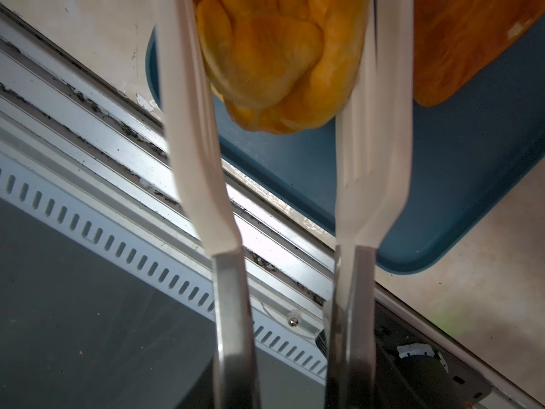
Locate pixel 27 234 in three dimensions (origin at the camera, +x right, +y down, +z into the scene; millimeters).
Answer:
(-221, 25, 233)

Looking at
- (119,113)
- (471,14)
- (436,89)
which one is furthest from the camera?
(119,113)

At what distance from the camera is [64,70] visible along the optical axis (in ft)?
0.604

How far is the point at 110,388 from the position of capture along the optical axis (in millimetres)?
294

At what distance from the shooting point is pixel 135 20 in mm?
166

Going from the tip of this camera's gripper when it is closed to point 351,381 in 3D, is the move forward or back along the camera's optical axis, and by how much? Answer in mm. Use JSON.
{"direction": "back", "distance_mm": 35}

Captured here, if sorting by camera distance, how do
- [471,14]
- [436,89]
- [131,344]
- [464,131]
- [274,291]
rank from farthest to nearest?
1. [131,344]
2. [274,291]
3. [464,131]
4. [436,89]
5. [471,14]

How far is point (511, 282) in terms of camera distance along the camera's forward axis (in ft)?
0.653

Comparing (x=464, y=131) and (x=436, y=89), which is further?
(x=464, y=131)

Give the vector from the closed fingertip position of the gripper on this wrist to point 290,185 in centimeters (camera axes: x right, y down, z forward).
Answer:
(0.7, -6.3, 9.3)

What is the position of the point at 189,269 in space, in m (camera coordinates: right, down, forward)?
(-0.077, 0.058, 0.228)

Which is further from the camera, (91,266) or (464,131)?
(91,266)

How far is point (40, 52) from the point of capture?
182 mm

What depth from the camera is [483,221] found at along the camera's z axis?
183mm

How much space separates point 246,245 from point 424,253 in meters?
0.161

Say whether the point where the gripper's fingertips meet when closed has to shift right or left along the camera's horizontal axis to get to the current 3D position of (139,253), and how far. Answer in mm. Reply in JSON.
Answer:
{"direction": "left", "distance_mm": 131}

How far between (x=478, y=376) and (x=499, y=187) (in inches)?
8.02

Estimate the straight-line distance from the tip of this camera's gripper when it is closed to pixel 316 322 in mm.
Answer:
158

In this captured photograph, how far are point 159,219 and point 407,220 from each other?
0.709ft

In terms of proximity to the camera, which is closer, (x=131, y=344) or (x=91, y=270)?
(x=91, y=270)

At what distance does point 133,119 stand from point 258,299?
18.3 centimetres

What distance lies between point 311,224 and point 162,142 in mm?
138

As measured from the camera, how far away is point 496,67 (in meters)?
0.141

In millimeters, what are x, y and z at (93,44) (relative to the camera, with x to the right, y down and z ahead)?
(-126, -107, 175)

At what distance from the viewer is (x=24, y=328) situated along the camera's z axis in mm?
272

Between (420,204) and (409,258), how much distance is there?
4.9 centimetres

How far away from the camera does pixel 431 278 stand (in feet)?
0.679
